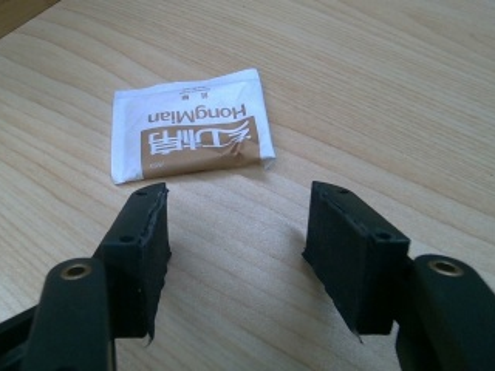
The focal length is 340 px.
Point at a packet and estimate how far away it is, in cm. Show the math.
Pixel: (191, 127)
Edges: (112, 133), (267, 117)
Apparent span = √((267 − 112)² + (133 − 117)²) = 156 px
True span ≈ 6.0 cm
Distance = focal length × true span / apparent span = 340 × 6.0 / 156 = 13.1 cm
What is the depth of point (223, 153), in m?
0.12
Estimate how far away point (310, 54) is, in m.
0.16
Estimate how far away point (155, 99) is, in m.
0.14
